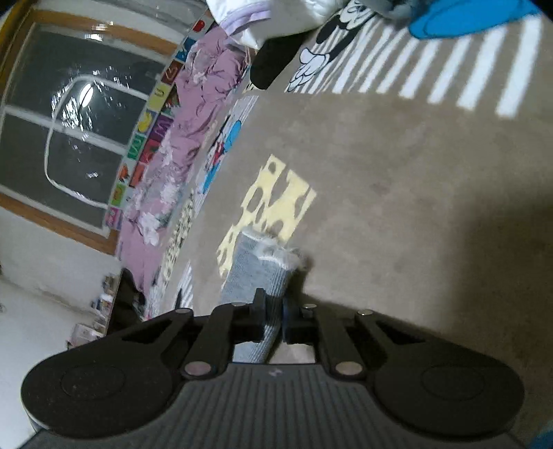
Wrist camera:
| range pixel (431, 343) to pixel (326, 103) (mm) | 205 |
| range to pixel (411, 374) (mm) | 49 |
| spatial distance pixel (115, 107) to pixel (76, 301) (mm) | 1643 |
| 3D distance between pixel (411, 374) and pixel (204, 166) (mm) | 792 |
